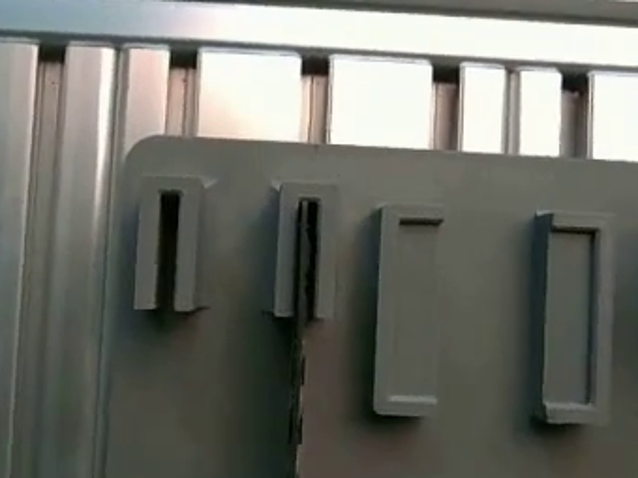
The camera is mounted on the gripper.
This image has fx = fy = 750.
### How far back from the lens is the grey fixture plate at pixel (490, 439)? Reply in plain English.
Around 217 mm.

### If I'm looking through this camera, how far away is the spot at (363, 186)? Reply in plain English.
Roughly 216 mm from the viewpoint.

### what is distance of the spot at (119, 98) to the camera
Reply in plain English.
Approximately 218 mm.

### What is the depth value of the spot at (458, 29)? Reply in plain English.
It's 228 mm away.

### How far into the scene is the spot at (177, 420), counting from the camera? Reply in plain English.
I'd say 209 mm.

